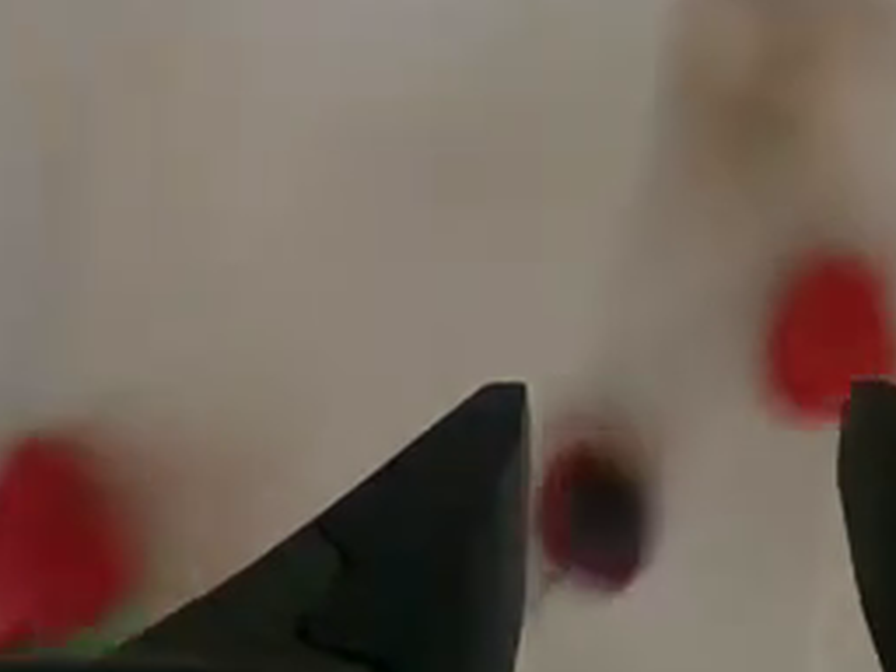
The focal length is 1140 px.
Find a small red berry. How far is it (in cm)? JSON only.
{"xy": [831, 334], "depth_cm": 20.1}
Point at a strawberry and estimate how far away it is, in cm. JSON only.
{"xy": [26, 544], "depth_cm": 20.7}
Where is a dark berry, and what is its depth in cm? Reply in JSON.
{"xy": [596, 509], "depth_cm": 21.0}
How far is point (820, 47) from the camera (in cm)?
18.9
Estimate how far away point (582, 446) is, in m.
0.208
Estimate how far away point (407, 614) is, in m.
0.065
